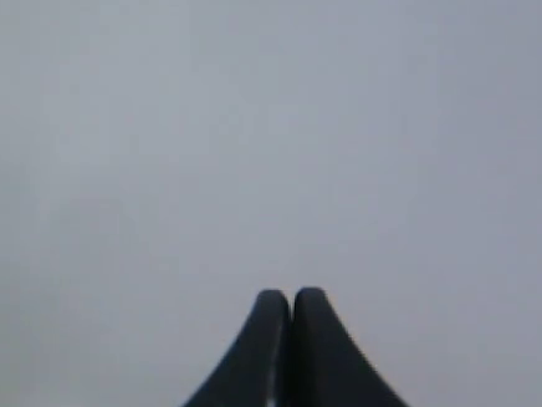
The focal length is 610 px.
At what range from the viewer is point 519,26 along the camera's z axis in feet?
1.21

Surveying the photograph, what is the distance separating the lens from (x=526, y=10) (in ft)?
1.21

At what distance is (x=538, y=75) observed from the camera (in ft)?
1.20

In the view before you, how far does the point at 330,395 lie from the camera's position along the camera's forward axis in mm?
81
